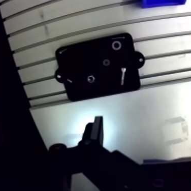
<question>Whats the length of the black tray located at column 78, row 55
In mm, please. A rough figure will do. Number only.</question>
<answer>245</answer>
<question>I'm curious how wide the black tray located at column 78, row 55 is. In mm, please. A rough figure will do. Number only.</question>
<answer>152</answer>
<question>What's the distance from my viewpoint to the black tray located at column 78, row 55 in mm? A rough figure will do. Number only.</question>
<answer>488</answer>
